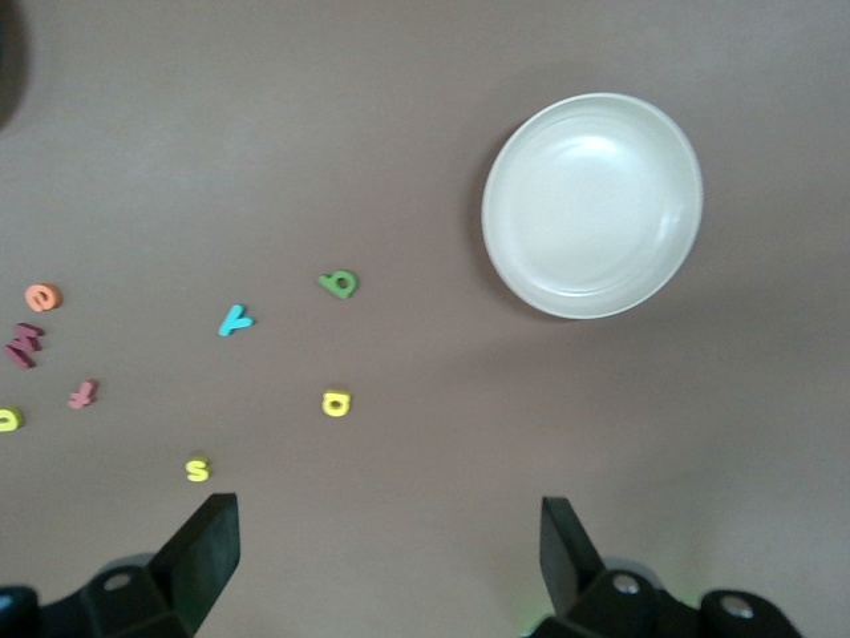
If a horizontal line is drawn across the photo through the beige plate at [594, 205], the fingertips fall below it.
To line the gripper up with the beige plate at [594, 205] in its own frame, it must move 13.0 centimeters up.
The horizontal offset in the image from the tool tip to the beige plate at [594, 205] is 16.9 centimeters right.
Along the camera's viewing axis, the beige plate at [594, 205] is 47.8 centimeters out.
